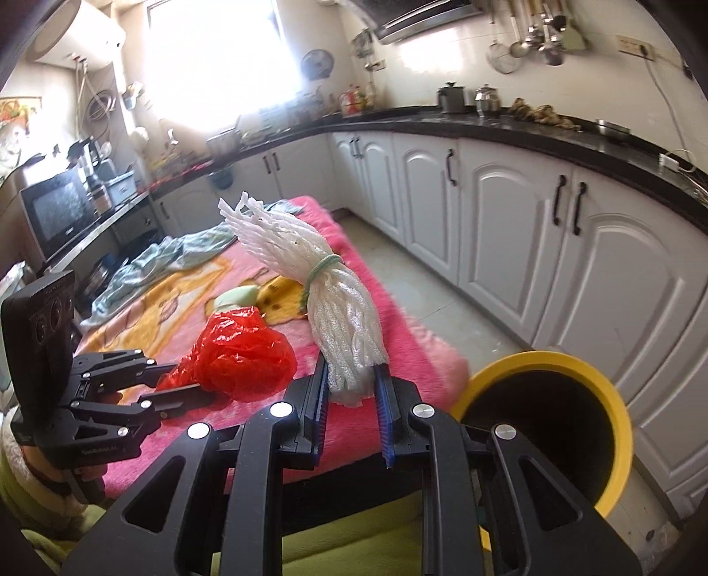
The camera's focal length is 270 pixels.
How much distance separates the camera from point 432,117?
~90.8 cm

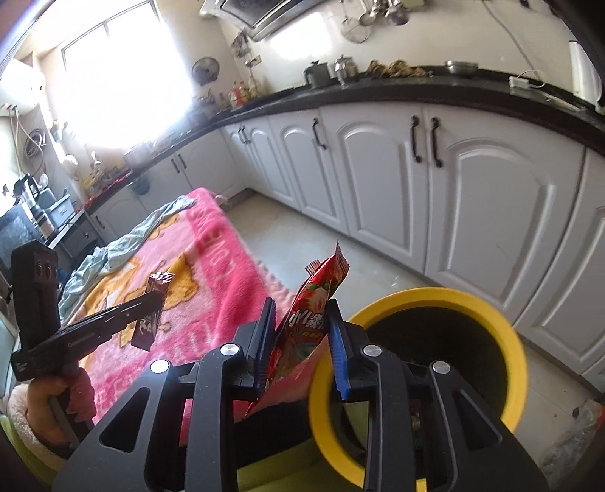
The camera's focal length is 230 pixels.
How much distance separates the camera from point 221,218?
~52.7 cm

